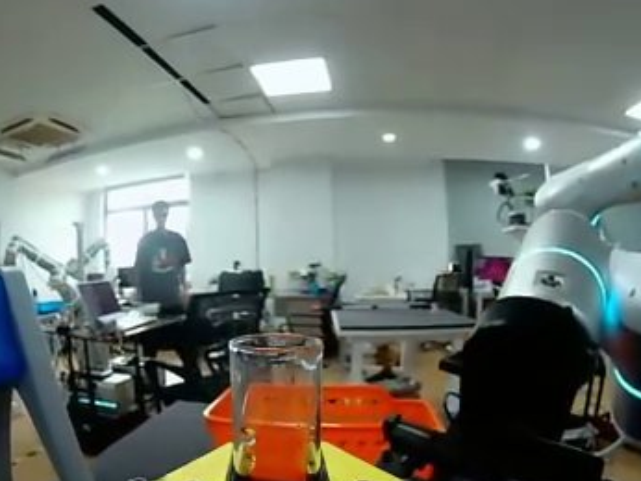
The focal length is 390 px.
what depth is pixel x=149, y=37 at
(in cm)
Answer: ~225.1 centimetres
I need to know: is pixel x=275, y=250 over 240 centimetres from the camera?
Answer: yes
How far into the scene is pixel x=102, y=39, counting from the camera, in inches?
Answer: ~83.6 inches
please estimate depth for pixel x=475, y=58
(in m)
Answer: ~2.740 metres
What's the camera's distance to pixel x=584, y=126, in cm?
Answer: ~358.1 centimetres
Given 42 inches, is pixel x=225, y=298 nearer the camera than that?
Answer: no
